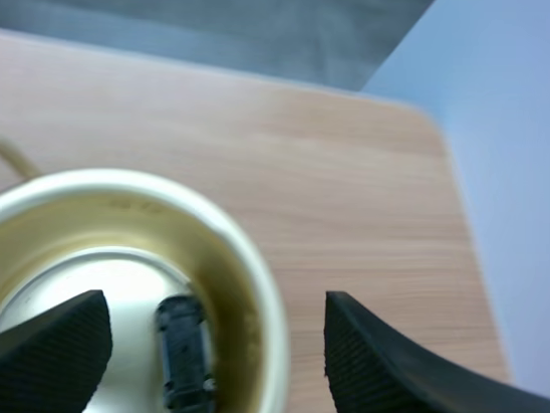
Input: Out of the spot at pixel 381,34 and the spot at pixel 82,8, which is closer in?
1) the spot at pixel 381,34
2) the spot at pixel 82,8
Output: 2
Input: Which of the spot at pixel 384,386 and the spot at pixel 234,59 is at the greater distance from the camera?
1) the spot at pixel 234,59
2) the spot at pixel 384,386
Output: 1
Input: Give me the range from the camera to the spot at pixel 297,67.
1) 387.1 cm
2) 215.2 cm
3) 119.6 cm
Output: 3
Input: Depth comparison between the spot at pixel 209,53 and the spot at pixel 66,317: which is farther?
1) the spot at pixel 66,317
2) the spot at pixel 209,53
Output: 2
Input: Say how far the spot at pixel 384,386 is from the spot at pixel 82,8.
1) 127.1 cm
2) 206.0 cm
3) 78.4 cm
4) 48.4 cm
Output: 1
